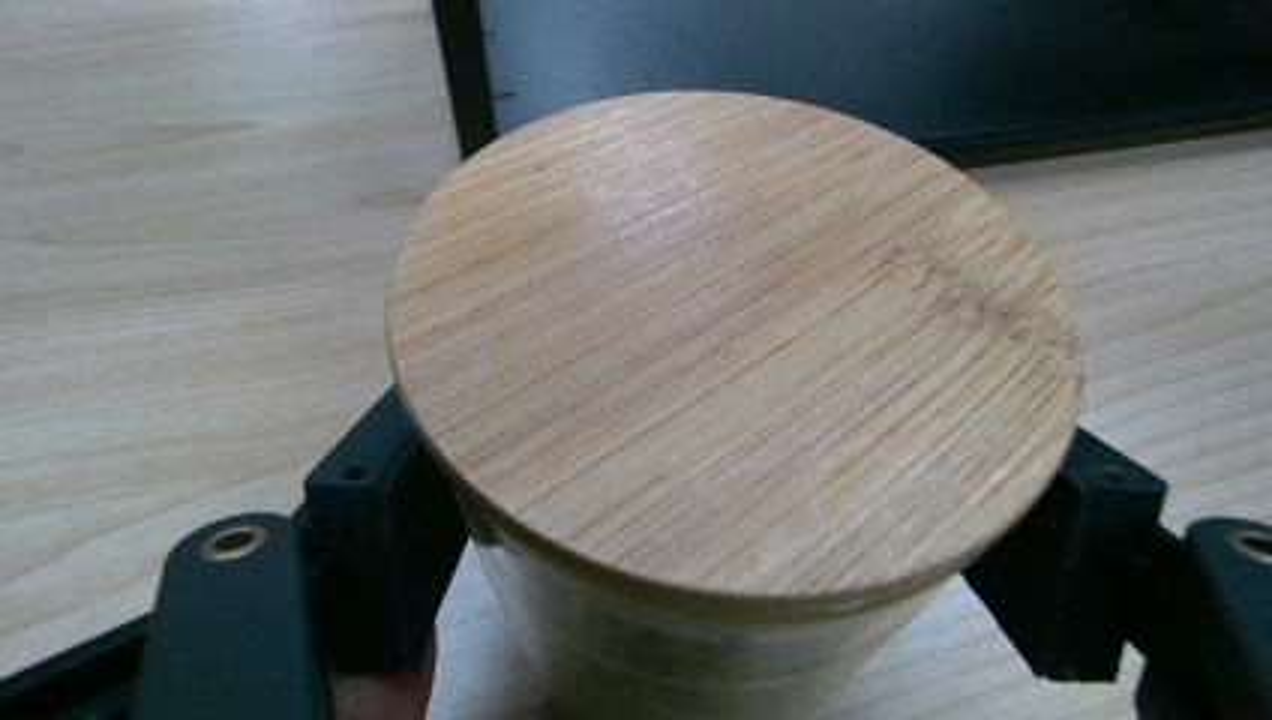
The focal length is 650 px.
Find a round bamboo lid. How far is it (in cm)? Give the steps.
Pixel: (736, 352)
Opposite edges: (390, 292), (1077, 407)
Span in the image = √((1077 - 390)² + (407 - 292)²) = 697 px
True span ≈ 6.6 cm
Depth = focal length · true span / span in the image = 650 · 6.6 / 697 = 6.2 cm
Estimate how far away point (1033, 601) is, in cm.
7.0
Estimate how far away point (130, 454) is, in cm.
14.5
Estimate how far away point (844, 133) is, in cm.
8.5
